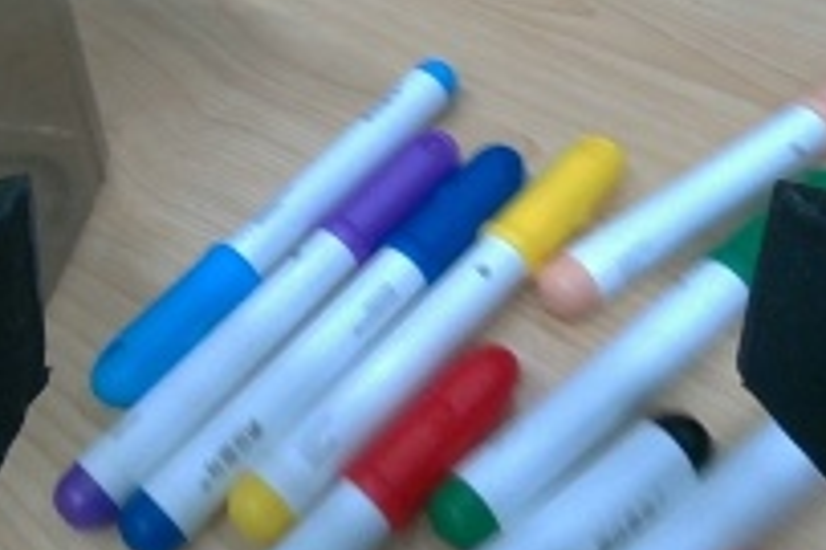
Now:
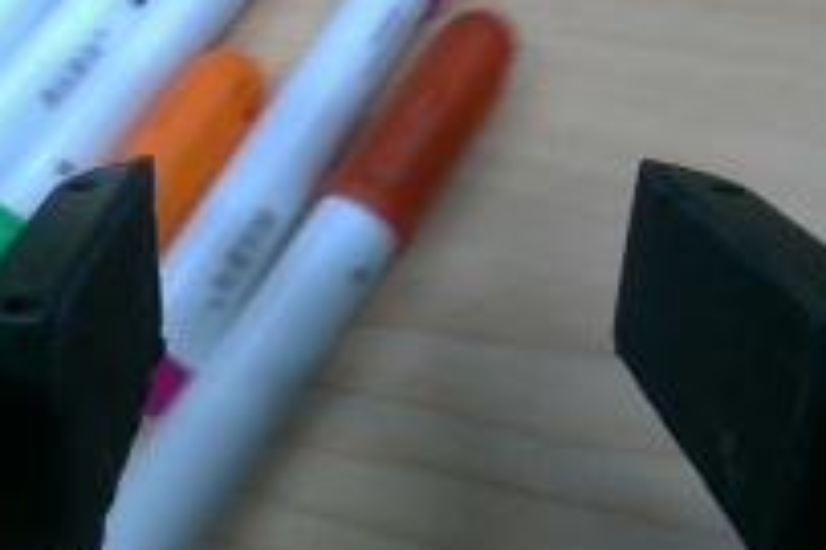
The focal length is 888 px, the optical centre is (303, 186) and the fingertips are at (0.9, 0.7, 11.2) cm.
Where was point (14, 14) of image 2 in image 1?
[575, 435]
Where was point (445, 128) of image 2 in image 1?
out of view
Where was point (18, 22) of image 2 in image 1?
[577, 445]
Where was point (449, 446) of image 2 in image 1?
out of view
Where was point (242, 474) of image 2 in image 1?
out of view
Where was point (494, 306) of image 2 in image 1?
out of view
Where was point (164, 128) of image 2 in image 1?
out of view
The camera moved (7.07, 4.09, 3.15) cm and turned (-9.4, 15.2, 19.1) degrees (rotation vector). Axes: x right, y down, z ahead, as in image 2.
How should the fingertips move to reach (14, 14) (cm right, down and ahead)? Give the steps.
Same point in image 1: (575, 435)
Lens distortion: small
Without the rotation = (575, 435) rotated by (9.4, -15.2, -19.1) degrees = (369, 220)
Parallax in x = 369 - 14 = 355 px
Pixels from centre = 369 - 303 = 66 px
Depth = (focal length × move right - pixels from centre × move ahead) / parallax = (888 × 7.07 - 66 × 3.15) / 355 = (6278.16 - 207.9) / 355 = 6070.26 / 355 = 17.1 cm
Right of the camera = (x - centre x) × depth / focal length = (14 - 303) × 17.1 / 888 = -5.6 cm
Down from the camera = (y - centre y) × depth / focal length = (14 - 186) × 17.1 / 888 = -3.3 cm
From the fingertips = (right, down, depth) - fingertips = (-5.6, -3.3, 17.1) - (0.9, 0.7, 11.2) = (-6.5, -4.0, 5.9) cm
Between the fingers? no
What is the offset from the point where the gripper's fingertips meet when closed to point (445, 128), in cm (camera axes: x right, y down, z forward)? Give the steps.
Same point in image 1: out of view, so can't triangulate
Estimated depth ≈ 14.9 cm
Right of the camera = (x - centre x) × depth / focal length = (445 - 303) × 14.9 / 888 = 2.4 cm
Down from the camera = (y - centre y) × depth / focal length = (128 - 186) × 14.9 / 888 = -1.0 cm
From the fingertips = (right, down, depth) - fingertips = (2.4, -1.0, 14.9) - (0.9, 0.7, 11.2) = (1.5, -1.7, 3.7) cm
Between the fingers? no
